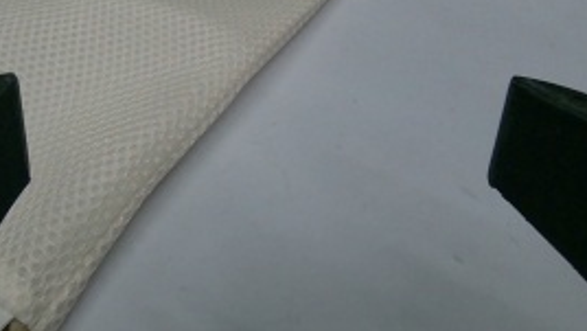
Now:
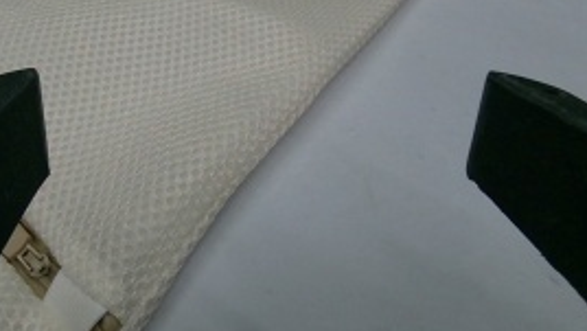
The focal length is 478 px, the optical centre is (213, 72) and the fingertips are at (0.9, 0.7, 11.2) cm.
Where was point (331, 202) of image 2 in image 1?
[249, 196]
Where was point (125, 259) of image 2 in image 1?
[34, 264]
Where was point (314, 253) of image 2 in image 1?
[230, 247]
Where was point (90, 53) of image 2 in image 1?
[12, 60]
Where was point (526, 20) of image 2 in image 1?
[454, 12]
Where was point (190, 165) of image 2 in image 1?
[104, 167]
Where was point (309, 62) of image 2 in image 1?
[230, 59]
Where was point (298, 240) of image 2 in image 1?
[214, 234]
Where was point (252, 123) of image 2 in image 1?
[170, 123]
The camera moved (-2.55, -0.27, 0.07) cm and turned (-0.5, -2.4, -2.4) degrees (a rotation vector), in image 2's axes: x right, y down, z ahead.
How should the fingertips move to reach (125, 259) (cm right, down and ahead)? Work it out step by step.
Match in image 1: (34, 264)
Lens distortion: small
Without the rotation = (34, 264) rotated by (0.5, 2.4, 2.4) degrees = (49, 249)
Parallax in x = 49 - 125 = -76 px
Pixels from centre = 49 - 213 = -164 px
Depth = (focal length * move right - pixels from centre * move ahead) / parallax = (478 * (-2.55) - (-164) * 0.07) / (-76) = (-1218.9 - (-11.48)) / (-76) = -1207.42 / (-76) = 15.9 cm
Right of the camera = (x - centre x) * depth / focal length = (125 - 213) * 15.9 / 478 = -2.9 cm
Down from the camera = (y - centre y) * depth / focal length = (259 - 72) * 15.9 / 478 = 6.2 cm
From the fingertips = (right, down, depth) - fingertips = (-2.9, 6.2, 15.9) - (0.9, 0.7, 11.2) = (-3.8, 5.5, 4.7) cm
Between the fingers? no
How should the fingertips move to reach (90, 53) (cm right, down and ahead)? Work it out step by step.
Match in image 1: (12, 60)
Lens distortion: small
Without the rotation = (12, 60) rotated by (0.5, 2.4, 2.4) degrees = (36, 48)
Parallax in x = 36 - 90 = -54 px
Pixels from centre = 36 - 213 = -177 px
Depth = (focal length * move right - pixels from centre * move ahead) / parallax = (478 * (-2.55) - (-177) * 0.07) / (-54) = (-1218.9 - (-12.39)) / (-54) = -1206.51 / (-54) = 22.3 cm
Right of the camera = (x - centre x) * depth / focal length = (90 - 213) * 22.3 / 478 = -5.7 cm
Down from the camera = (y - centre y) * depth / focal length = (53 - 72) * 22.3 / 478 = -0.9 cm
From the fingertips = (right, down, depth) - fingertips = (-5.7, -0.9, 22.3) - (0.9, 0.7, 11.2) = (-6.6, -1.6, 11.1) cm
Between the fingers? no
